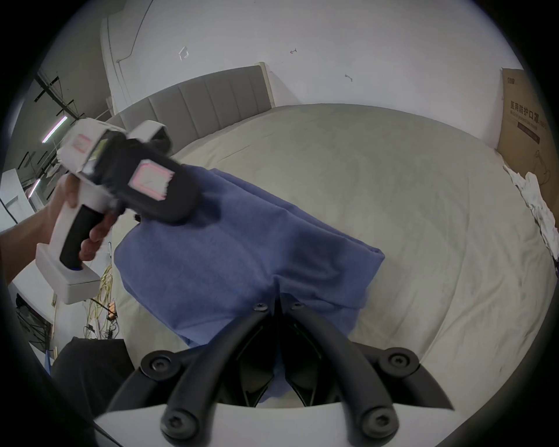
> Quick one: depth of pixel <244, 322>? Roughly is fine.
7 cm
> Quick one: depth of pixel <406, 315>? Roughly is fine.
9 cm
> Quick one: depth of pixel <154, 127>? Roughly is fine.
11 cm
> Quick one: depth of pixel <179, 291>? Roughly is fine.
10 cm
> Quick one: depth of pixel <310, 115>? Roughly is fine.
57 cm
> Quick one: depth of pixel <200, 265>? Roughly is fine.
11 cm
